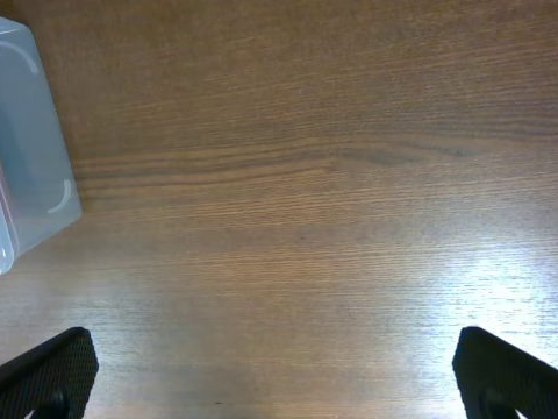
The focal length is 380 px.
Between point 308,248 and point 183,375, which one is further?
point 183,375

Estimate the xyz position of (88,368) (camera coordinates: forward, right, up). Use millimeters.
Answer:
(93, -48, -40)

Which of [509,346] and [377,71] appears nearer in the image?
[509,346]

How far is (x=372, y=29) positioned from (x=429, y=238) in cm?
16.3

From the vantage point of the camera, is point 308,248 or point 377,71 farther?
point 308,248

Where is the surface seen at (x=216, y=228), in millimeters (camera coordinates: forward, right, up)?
(326, -54, -17)

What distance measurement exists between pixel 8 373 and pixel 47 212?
0.27 meters

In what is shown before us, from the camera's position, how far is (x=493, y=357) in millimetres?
80

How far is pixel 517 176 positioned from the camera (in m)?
0.28

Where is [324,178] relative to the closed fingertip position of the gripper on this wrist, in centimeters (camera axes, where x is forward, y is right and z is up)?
(20.5, 3.9, 5.9)

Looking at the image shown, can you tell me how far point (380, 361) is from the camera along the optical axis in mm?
342

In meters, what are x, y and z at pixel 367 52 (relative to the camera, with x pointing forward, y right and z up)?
(0.270, 0.063, 0.112)

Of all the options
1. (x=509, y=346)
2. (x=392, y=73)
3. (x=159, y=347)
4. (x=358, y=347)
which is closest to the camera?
(x=509, y=346)

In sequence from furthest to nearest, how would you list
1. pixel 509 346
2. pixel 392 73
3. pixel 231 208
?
pixel 231 208 → pixel 392 73 → pixel 509 346

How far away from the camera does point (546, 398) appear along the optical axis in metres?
0.07

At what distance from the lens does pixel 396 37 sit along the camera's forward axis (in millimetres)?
265

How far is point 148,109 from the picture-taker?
30.3 cm

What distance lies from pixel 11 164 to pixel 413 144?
288mm

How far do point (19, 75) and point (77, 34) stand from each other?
0.06 metres

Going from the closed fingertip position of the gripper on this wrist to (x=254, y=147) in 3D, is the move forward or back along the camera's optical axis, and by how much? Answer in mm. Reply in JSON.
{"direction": "forward", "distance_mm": 206}

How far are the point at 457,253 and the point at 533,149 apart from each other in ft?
0.30

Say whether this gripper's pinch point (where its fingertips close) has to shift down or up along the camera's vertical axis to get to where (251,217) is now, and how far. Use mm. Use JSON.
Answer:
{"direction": "up", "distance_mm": 28}

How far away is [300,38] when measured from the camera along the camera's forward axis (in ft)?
0.90

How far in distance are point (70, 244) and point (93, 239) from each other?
27 mm

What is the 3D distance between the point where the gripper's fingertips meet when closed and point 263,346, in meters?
0.28

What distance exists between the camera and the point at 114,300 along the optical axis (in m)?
0.36

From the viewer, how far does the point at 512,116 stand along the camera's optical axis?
27.0 cm
